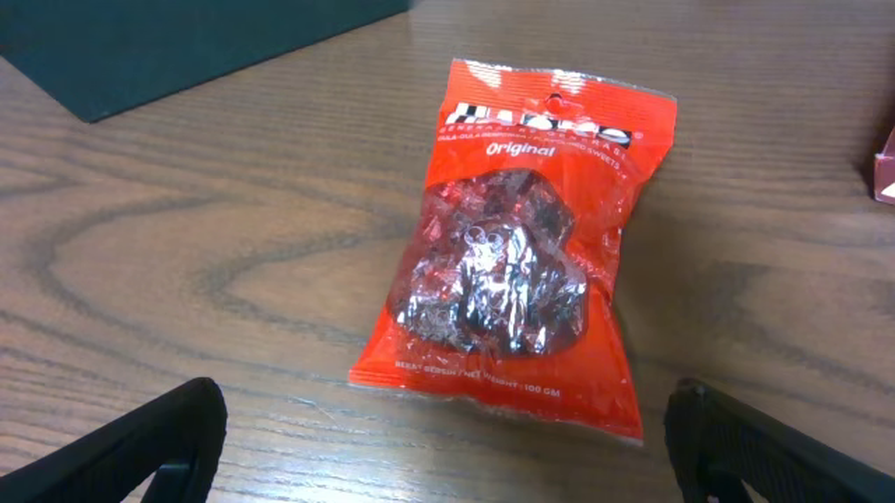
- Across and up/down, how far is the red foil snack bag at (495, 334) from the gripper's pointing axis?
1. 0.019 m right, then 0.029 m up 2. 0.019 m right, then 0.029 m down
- 2.
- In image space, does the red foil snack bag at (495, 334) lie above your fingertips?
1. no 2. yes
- 2.
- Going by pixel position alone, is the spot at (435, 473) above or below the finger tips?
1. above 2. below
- 2.
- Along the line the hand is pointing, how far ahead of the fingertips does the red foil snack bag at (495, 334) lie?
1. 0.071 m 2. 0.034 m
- 1.
